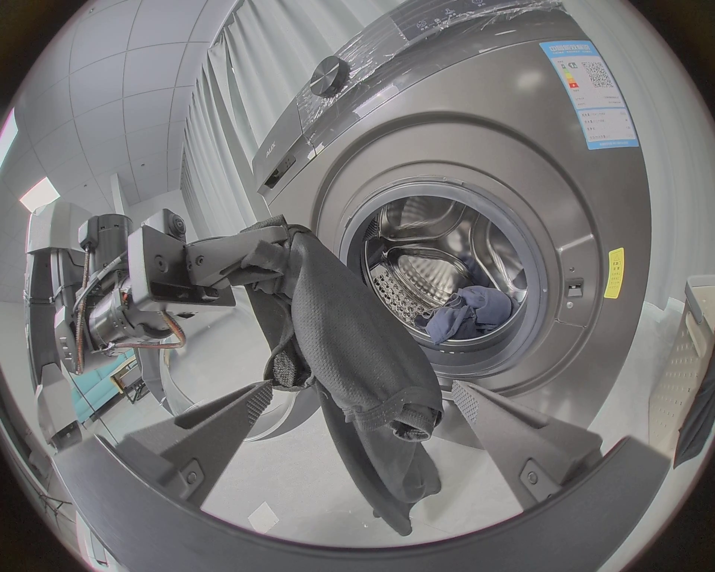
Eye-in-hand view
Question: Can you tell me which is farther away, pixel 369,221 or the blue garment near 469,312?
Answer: the blue garment near 469,312

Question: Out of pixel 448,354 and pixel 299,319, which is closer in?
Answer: pixel 299,319

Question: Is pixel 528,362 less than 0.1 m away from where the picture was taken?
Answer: no

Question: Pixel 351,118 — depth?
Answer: ~0.193 m

